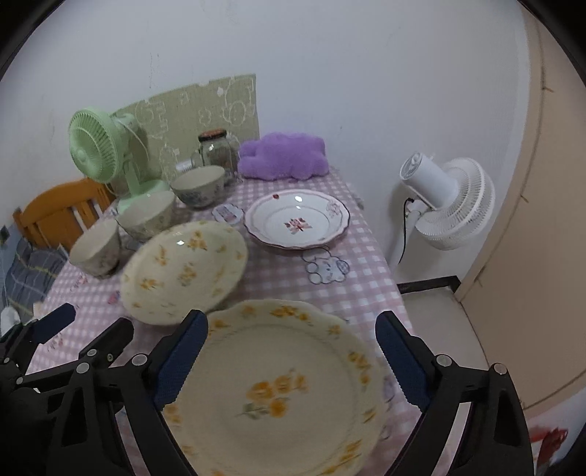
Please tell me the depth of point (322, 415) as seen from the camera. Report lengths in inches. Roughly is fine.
Roughly 7 inches.
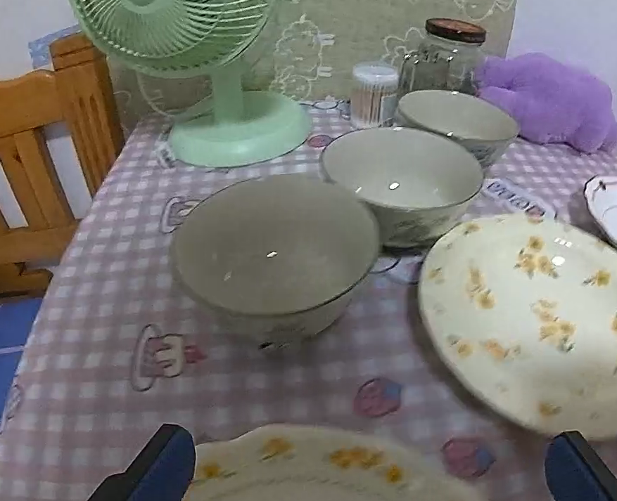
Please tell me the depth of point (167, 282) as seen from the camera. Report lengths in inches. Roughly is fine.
Roughly 13 inches.
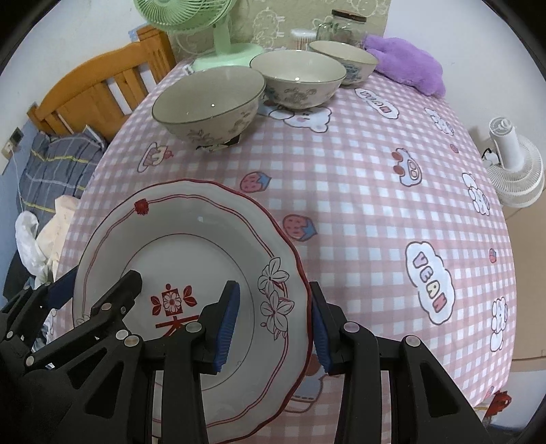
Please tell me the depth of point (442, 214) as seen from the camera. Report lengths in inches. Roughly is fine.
Roughly 8 inches.
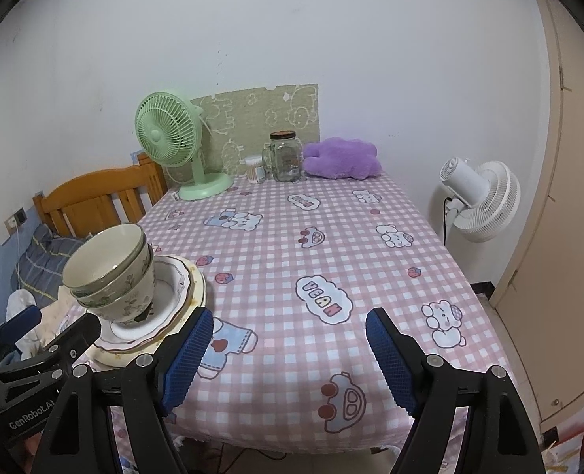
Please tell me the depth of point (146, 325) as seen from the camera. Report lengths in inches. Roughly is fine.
Roughly 10 inches.
